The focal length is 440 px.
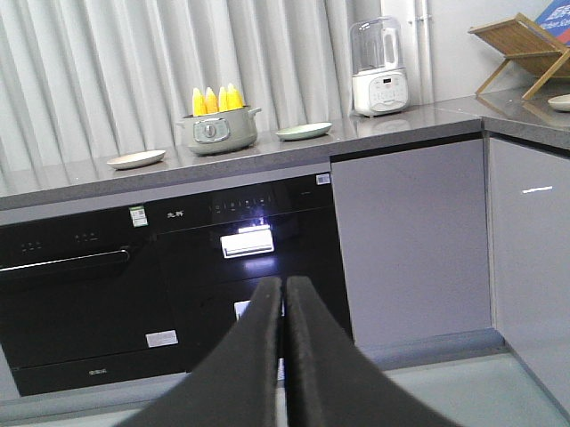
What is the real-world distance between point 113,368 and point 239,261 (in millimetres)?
600

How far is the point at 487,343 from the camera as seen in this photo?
5.051ft

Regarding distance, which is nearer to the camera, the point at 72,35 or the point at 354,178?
the point at 354,178

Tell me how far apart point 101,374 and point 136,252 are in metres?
0.48

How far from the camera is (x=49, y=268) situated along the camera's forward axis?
1417mm

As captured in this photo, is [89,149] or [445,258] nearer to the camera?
[445,258]

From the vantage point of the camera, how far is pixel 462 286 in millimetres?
1471

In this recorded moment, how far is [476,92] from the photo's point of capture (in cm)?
188.7

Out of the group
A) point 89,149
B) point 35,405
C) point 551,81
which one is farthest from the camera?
point 89,149

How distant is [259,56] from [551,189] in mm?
1242

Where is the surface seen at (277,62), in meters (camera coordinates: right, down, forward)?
(-0.032, -0.592, 1.893)

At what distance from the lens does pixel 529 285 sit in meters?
1.21

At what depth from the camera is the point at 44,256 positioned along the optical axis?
1.43m

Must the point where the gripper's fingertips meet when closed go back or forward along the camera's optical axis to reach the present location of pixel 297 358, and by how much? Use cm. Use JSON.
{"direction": "back", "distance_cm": 3.5}

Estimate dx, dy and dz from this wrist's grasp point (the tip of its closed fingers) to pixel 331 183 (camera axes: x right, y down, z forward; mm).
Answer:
(146, -82, 1251)

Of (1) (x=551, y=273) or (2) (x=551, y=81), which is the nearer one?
(1) (x=551, y=273)

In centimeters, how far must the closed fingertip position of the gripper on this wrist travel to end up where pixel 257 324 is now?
3.1

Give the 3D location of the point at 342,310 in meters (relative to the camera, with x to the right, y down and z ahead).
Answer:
(0.195, 0.376, 1.498)

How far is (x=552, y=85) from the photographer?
163.0cm

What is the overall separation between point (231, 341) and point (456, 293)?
153.7 centimetres

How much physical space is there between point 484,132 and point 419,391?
83.4cm

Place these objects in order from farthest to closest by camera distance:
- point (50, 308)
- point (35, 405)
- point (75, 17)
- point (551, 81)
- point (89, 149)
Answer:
point (89, 149)
point (75, 17)
point (551, 81)
point (35, 405)
point (50, 308)

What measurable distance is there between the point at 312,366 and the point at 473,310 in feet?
5.23

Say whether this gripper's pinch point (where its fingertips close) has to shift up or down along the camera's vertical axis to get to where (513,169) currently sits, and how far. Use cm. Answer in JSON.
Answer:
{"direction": "up", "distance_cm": 11.3}

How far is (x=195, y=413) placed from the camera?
0.06 metres

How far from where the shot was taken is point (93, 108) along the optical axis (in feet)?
6.32

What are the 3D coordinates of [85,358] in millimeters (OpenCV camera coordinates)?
(-689, 548, 1532)
